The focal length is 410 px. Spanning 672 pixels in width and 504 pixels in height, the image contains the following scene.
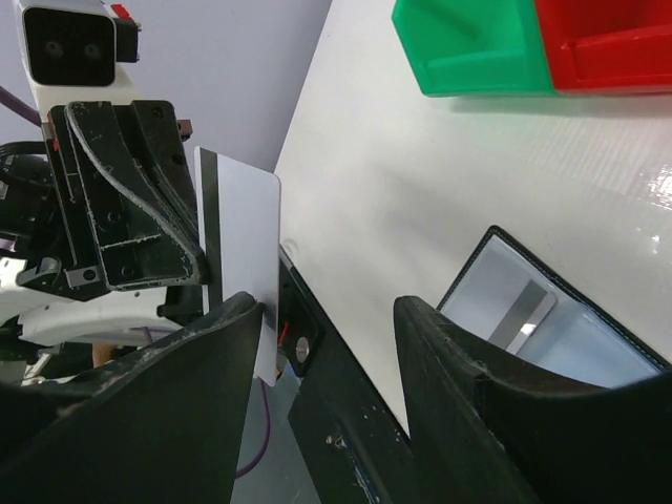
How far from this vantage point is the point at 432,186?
1.128 feet

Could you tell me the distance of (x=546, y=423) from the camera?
4.7 centimetres

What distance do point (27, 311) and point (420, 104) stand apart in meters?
0.482

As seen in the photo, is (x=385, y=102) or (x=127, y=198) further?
(x=385, y=102)

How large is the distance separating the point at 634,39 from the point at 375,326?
0.888 ft

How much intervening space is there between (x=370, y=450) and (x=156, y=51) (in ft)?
2.002

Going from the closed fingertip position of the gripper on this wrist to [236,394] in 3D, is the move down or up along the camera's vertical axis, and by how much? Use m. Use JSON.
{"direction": "down", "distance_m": 0.022}

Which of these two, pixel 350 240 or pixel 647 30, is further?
pixel 350 240

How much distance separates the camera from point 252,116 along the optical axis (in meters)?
0.702

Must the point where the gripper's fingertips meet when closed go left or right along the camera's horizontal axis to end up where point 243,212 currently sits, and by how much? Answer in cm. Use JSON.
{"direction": "left", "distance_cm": 2.9}

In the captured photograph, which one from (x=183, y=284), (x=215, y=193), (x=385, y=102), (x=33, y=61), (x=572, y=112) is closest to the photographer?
(x=215, y=193)

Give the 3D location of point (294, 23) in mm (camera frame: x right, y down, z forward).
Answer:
(-63, -365, 664)

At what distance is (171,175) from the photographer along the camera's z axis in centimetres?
20.9

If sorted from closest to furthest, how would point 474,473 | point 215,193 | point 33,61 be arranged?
point 474,473, point 215,193, point 33,61

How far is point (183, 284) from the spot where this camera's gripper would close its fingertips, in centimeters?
7.3

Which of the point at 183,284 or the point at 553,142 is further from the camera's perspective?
the point at 553,142

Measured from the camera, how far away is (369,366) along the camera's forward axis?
0.372m

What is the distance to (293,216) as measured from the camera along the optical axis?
58.6 cm

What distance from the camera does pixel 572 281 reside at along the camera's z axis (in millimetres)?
228

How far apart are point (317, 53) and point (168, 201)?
0.511m

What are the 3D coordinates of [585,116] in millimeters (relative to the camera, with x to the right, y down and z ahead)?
(148, -78, 239)

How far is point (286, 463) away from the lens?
1.536 feet

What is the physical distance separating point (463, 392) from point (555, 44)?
8.13 inches

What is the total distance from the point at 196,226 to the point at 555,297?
0.195 meters

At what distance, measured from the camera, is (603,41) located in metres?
0.190

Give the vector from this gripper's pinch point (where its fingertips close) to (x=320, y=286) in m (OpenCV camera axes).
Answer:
(-0.012, 0.024, 0.329)

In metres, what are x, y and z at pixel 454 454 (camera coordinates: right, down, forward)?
(0.023, 0.040, 0.079)
